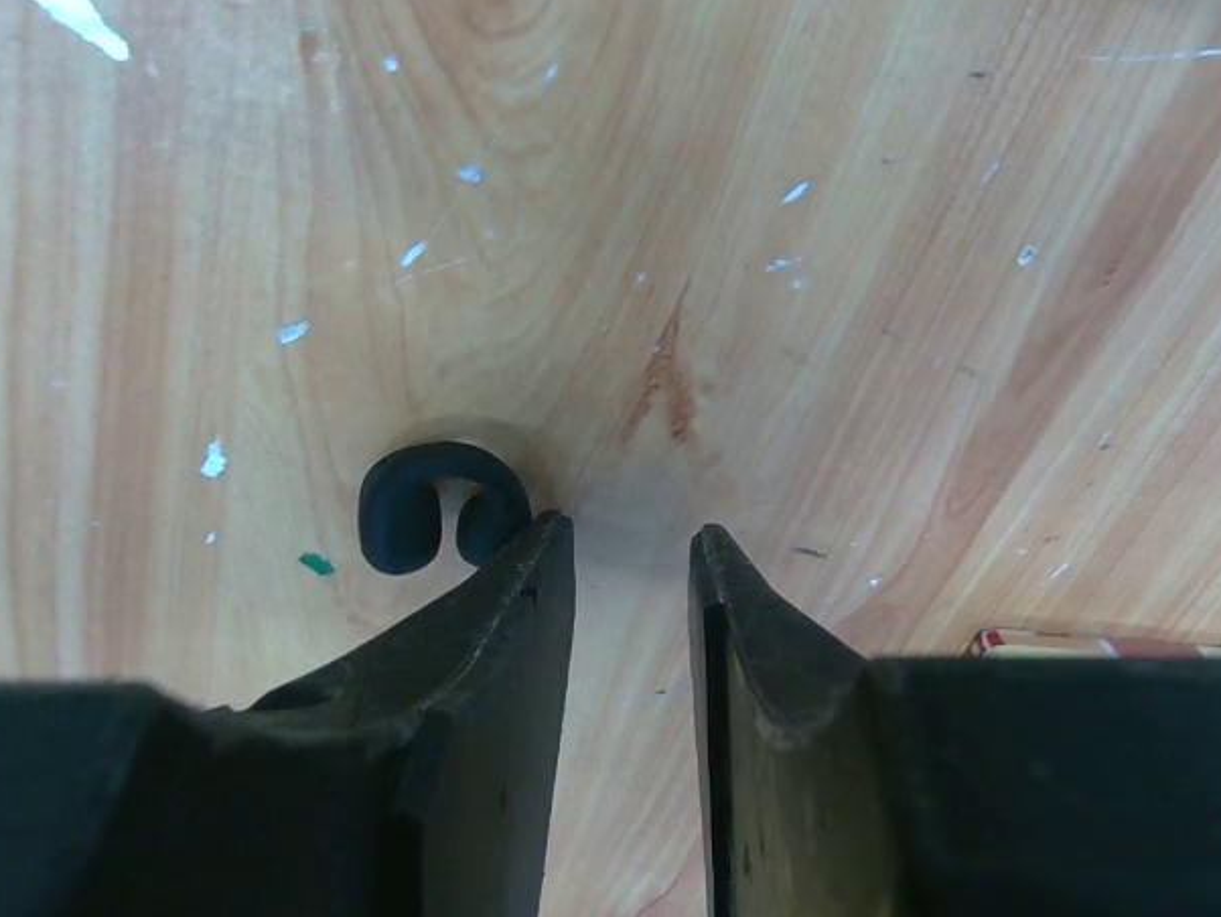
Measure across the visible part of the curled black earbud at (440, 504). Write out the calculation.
Real span ≈ 2.6 cm
Opposite edges: (358, 515), (525, 494)
Apparent span = √((525 − 358)² + (515 − 494)²) = 168 px
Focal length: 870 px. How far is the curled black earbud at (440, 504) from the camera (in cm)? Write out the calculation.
Depth = focal length × real span ÷ apparent span = 870 × 2.6 ÷ 168 = 13.5 cm
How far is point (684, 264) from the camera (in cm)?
12.8
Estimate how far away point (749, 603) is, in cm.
10.2
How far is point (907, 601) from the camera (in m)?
0.177
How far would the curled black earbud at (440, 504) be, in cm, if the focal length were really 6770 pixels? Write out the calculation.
Depth = focal length × real span ÷ apparent span = 6770 × 2.6 ÷ 168 = 104.8 cm
